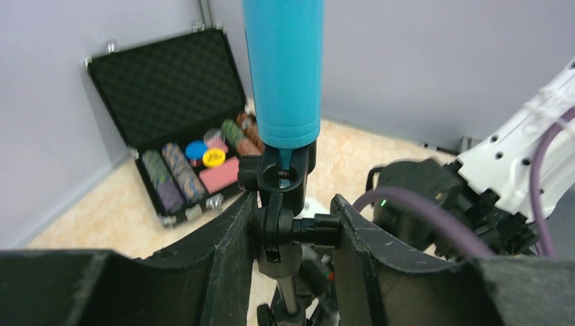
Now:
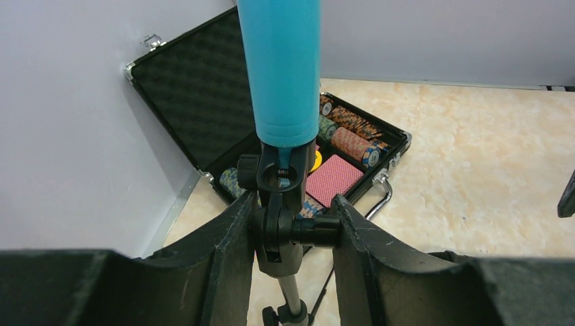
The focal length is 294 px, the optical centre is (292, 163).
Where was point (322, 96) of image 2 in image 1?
[245, 114]
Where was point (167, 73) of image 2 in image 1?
[117, 70]
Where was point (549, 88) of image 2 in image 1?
[426, 145]
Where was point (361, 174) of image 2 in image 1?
hidden
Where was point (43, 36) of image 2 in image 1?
[23, 28]
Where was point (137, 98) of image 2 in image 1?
[92, 83]
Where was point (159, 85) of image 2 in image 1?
[109, 78]
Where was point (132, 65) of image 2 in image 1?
[90, 60]
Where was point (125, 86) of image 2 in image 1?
[82, 72]
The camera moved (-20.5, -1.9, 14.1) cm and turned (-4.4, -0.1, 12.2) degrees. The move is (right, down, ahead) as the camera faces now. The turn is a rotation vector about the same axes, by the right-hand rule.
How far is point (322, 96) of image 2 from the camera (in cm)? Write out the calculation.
Match in image 1: (245, 114)
Lens distortion: small
With the camera's turn undone = (245, 114) rotated by (4.4, 0.1, -12.2) degrees = (233, 102)
Parallax in x = 233 − 322 = -89 px
Pixels from centre = 233 − 292 = -59 px
Depth = (focal length × move right − pixels from centre × move ahead) ÷ parallax = (294 × (-20.5) − (-59) × 14.1) ÷ (-89) = (-6027 − (-831.9)) ÷ (-89) = -5195.1 ÷ (-89) = 58.4 cm
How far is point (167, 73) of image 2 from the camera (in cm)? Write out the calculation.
Match in image 1: (117, 70)
Lens distortion: small
With the camera's turn undone = (117, 70) rotated by (4.4, 0.1, -12.2) degrees = (95, 85)
Parallax in x = 95 − 167 = -72 px
Pixels from centre = 95 − 292 = -197 px
Depth = (focal length × move right − pixels from centre × move ahead) ÷ parallax = (294 × (-20.5) − (-197) × 14.1) ÷ (-72) = (-6027 − (-2777.7)) ÷ (-72) = -3249.3 ÷ (-72) = 45.1 cm
